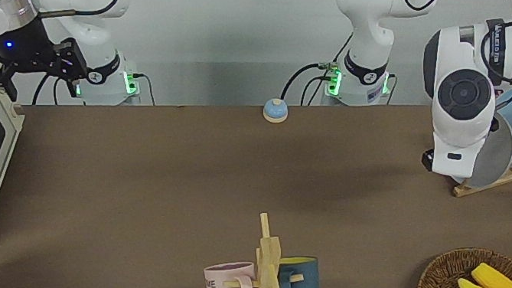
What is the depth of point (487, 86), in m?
0.655
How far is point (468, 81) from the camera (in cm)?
66.2
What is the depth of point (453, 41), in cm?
70.9
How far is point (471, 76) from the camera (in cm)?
66.1
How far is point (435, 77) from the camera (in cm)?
72.4
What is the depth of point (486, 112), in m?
0.667
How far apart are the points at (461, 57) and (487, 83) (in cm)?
6.2
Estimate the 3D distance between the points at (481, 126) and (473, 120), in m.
0.035
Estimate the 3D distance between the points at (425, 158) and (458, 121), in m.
0.241
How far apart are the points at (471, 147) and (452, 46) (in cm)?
17.5
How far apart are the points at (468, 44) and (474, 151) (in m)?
0.180
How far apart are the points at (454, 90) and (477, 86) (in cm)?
2.9
